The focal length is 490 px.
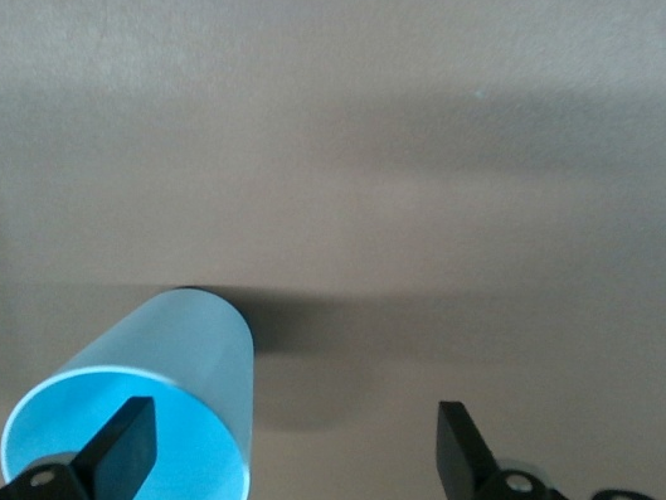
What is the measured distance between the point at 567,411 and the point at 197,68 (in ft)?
0.772

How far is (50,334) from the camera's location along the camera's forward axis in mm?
230

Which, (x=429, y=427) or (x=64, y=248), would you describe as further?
(x=429, y=427)

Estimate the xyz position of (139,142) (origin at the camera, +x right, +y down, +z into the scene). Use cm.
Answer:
(-8.1, -4.5, 20.1)

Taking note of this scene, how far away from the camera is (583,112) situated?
0.650ft

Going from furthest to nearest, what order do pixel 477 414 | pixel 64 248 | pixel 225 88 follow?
pixel 477 414 → pixel 64 248 → pixel 225 88

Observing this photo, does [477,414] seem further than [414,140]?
Yes

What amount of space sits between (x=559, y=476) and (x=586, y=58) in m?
0.207

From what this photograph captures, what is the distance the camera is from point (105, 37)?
18.8cm

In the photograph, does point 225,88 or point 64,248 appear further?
point 64,248

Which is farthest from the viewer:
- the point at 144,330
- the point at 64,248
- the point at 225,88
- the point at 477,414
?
the point at 477,414

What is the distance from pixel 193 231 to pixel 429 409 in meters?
0.143

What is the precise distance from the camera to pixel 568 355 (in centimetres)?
23.4

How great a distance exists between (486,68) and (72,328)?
0.217 meters

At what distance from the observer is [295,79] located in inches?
7.62

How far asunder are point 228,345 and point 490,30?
0.518 ft

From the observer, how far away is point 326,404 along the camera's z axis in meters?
0.242

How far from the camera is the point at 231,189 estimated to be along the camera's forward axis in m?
0.208

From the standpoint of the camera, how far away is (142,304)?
22.4 centimetres

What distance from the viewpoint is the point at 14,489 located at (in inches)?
4.00

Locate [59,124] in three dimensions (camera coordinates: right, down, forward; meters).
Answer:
(-0.113, -0.052, 0.199)

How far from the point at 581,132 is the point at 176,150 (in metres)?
0.168

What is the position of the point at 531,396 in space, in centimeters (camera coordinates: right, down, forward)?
(9.8, 7.2, 24.1)
